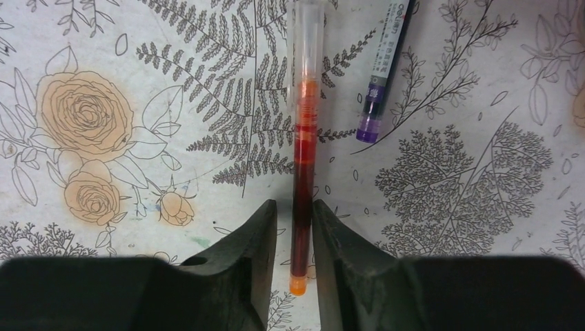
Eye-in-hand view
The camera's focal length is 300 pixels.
- direct distance the point at column 403, row 180–the worktop @ column 138, row 41: 136 millimetres.
- the point at column 516, row 122 observed depth: 143 millimetres.
- range to the red pen @ column 302, row 172: 136 millimetres.
- camera range to the worktop @ column 138, row 41: 122 millimetres.
